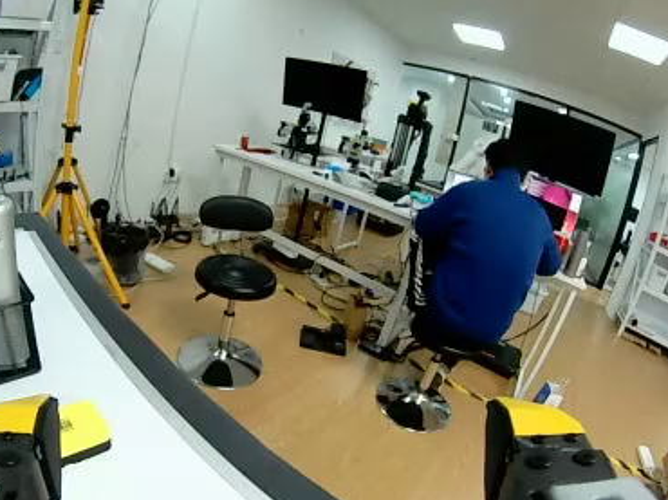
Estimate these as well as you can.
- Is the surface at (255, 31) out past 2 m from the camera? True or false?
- true
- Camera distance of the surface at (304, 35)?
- Estimated at 3.54 m.
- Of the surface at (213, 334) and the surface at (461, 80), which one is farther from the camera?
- The surface at (461, 80) is further away.
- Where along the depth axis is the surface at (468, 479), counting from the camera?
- 1.27 m.
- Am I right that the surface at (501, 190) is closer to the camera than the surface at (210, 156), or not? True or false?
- true
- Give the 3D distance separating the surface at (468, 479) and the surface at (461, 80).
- Around 5.45 m, point to point.
